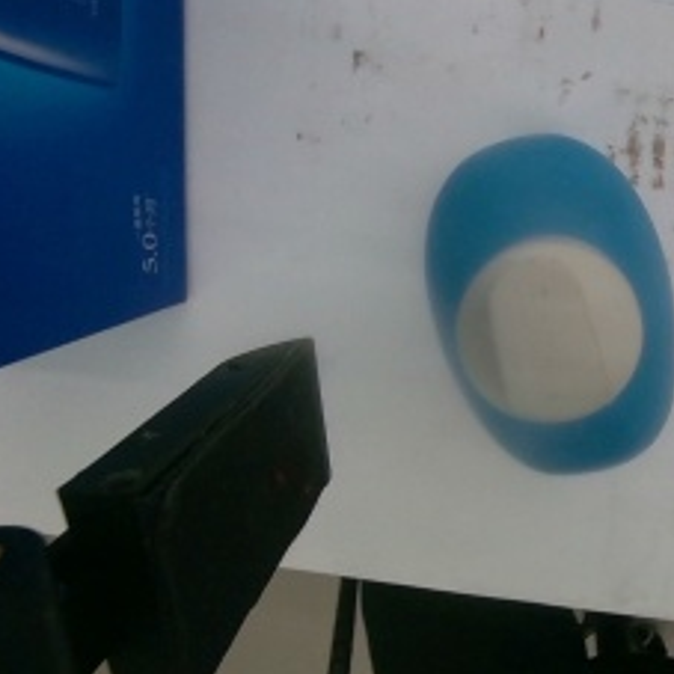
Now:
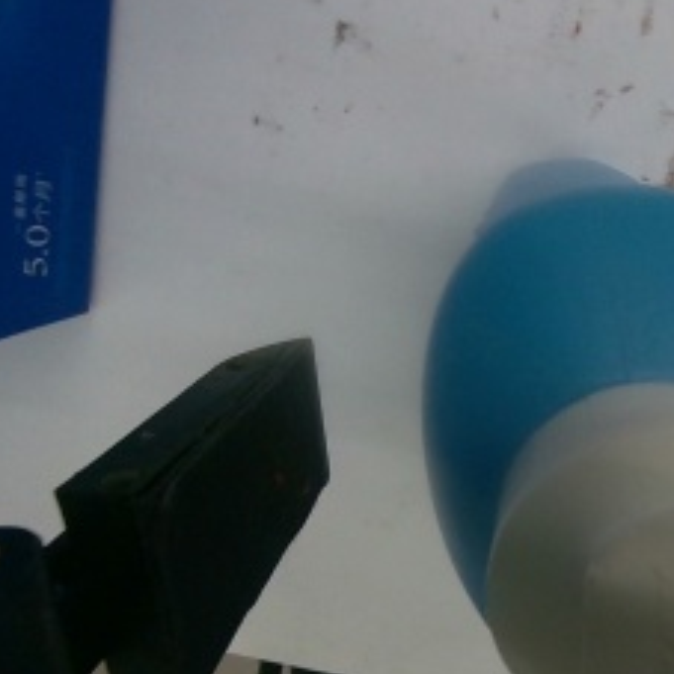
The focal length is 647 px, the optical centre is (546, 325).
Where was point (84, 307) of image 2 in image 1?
[184, 296]
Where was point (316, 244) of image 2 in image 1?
[354, 229]
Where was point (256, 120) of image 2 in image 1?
[299, 136]
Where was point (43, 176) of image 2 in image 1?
[149, 195]
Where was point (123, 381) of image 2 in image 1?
[216, 354]
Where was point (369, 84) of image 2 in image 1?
[383, 97]
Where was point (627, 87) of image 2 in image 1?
[587, 74]
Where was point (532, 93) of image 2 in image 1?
[511, 88]
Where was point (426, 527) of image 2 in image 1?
[465, 452]
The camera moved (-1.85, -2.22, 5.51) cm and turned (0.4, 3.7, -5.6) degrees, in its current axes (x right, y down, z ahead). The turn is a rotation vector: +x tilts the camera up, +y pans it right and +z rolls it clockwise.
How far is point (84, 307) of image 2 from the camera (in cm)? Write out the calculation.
Match in image 1: (184, 296)
Lens distortion: small
Corrected for the turn = (184, 296) rotated by (-0.4, -3.7, 5.6) degrees = (132, 261)
Disparity in x = 132 - 84 = 48 px
Pixels from centre = 132 - 546 = -414 px
Depth = (focal length * move right - pixels from centre * move ahead) / disparity = (647 * (-1.85) - (-414) * 5.51) / 48 = (-1196.95 - (-2281.14)) / 48 = 1084.19 / 48 = 22.6 cm
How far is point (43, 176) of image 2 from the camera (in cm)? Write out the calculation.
Match in image 1: (149, 195)
Lens distortion: too large to triangulate
Depth ~ 19.7 cm
